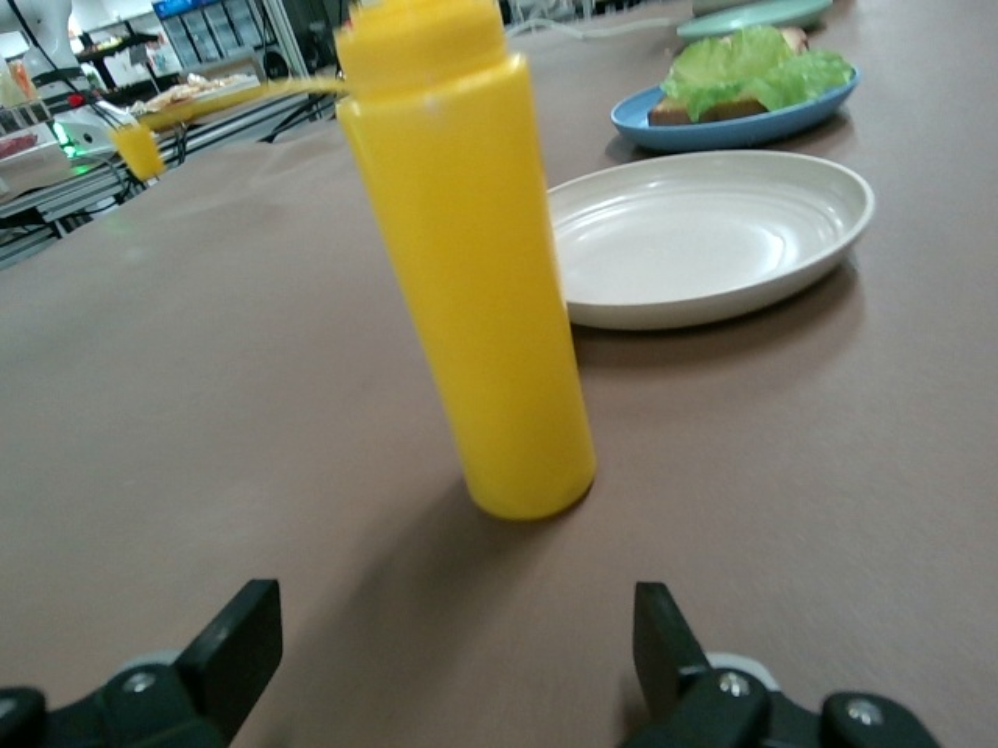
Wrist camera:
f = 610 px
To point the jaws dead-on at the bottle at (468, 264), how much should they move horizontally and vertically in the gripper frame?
0.003 m right and 0.088 m up

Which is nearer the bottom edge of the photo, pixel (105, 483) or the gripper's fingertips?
the gripper's fingertips

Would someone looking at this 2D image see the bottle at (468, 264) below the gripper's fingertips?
no

